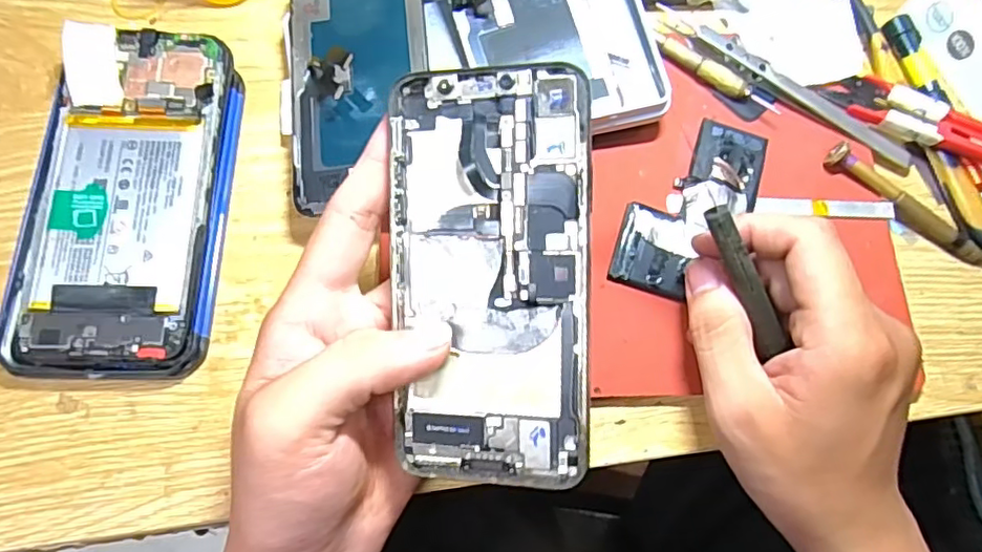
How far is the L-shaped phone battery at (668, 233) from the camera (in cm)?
30.0
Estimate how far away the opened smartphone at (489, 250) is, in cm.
21.4
